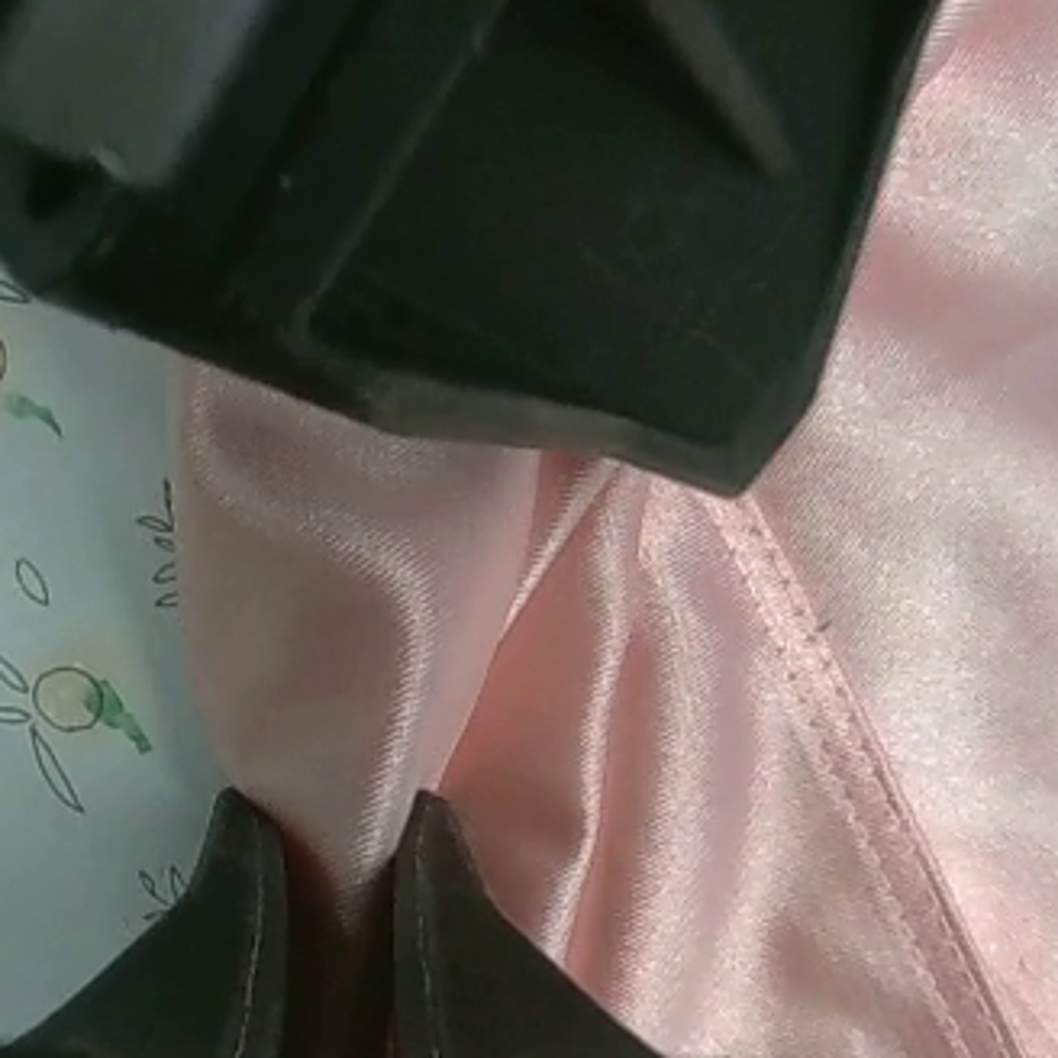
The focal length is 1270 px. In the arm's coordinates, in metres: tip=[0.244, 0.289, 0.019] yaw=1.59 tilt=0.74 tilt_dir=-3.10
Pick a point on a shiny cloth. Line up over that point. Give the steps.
Shiny cloth: pixel (959, 749)
Spot straight below the gripper: (352, 816)
Error right in the picture ≈ 0.073 m
Error up in the picture ≈ 0.008 m
Picture right, in the arm's axes = (cos(yaw), sin(yaw)) = (cos(1.59), sin(1.59)) = (-0.019, 1.000)
Picture up, in the arm's axes = (-sin(yaw), cos(yaw)) = (-1.000, -0.019)
Move = error right · picture right + error up · picture up = 0.073 · (-0.019, 1.000) + 0.008 · (-1.000, -0.019) = (-0.009, 0.073) m
Goal = tip + move = (0.244, 0.289) + (-0.009, 0.073) = (0.235, 0.362) m
Distance to move = √((-0.009)² + 0.073²) = 0.074 m
Lined up before moving (within 0.02 m)? 0.074 ≥ 0.02, so no
